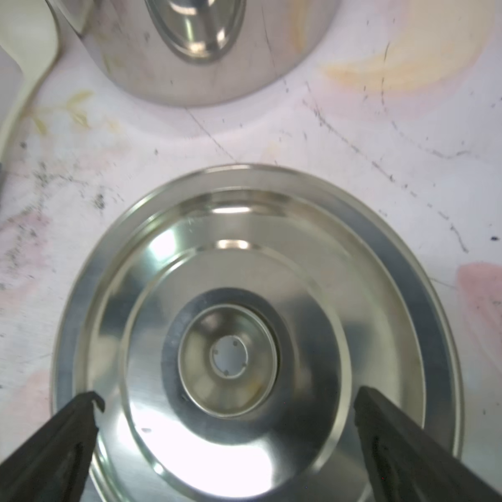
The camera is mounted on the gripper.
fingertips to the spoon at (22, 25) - 38.9 centimetres.
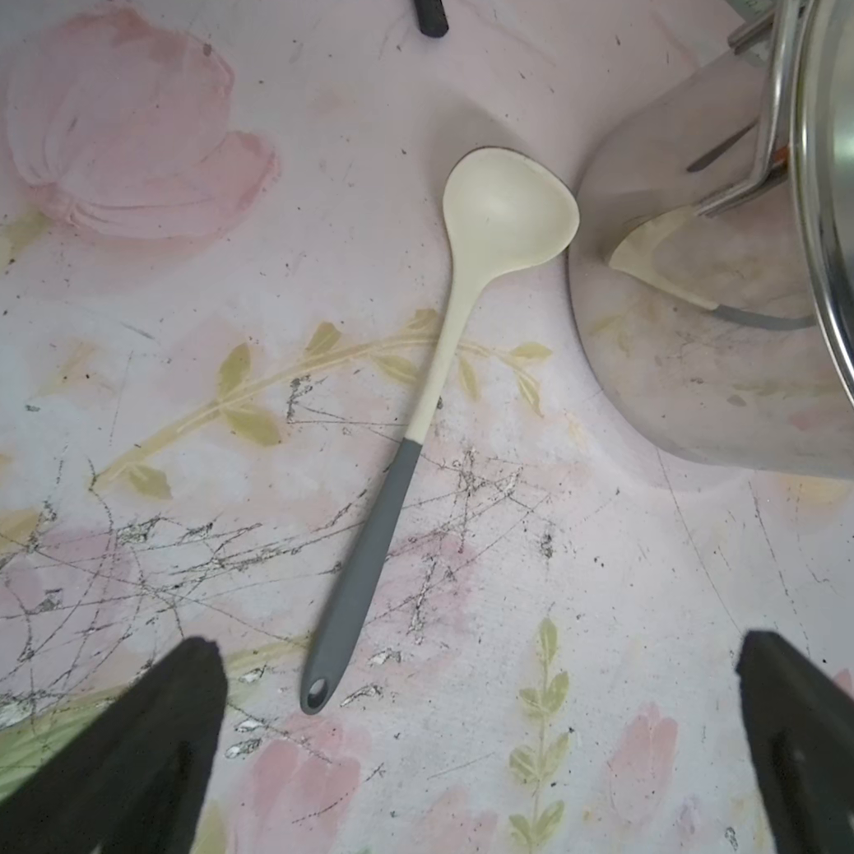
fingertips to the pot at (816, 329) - 19.1 centimetres.
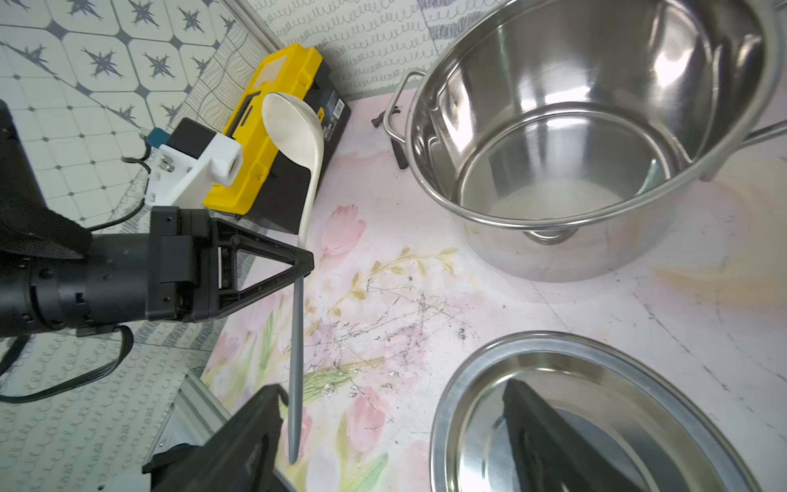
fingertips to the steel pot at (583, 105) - 44.5 centimetres.
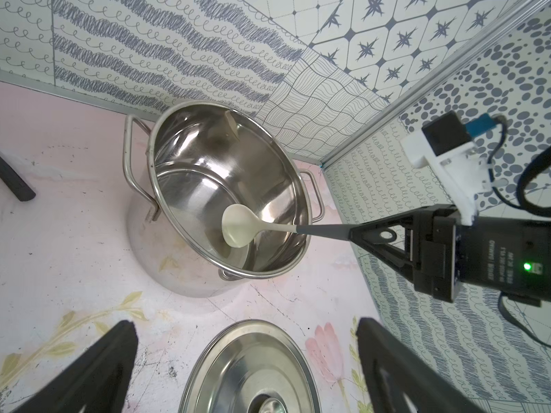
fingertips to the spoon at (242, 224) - 35.7 centimetres.
